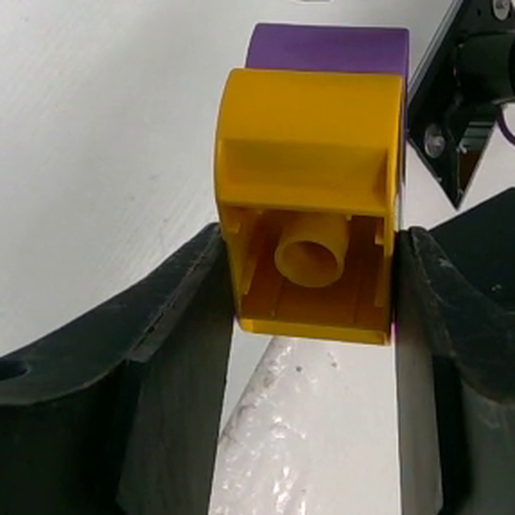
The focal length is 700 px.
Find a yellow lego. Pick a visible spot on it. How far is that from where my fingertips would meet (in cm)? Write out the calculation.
Where the fingertips would meet: pixel (308, 242), depth ≈ 14.9 cm
Yellow lego: pixel (307, 155), depth ≈ 12.1 cm
Ahead = object depth − fingertip depth = 12.1 − 14.9 = -2.8 cm
Right of the fingertips ≈ 0.1 cm
Down from the fingertips ≈ -1.8 cm
Total distance = √(ahead² + right² + down²) = √((-2.8)² + 0.1² + (-1.8)²) = 3.3 cm
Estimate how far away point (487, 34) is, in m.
0.600
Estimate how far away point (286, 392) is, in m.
0.481
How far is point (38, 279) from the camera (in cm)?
35.0
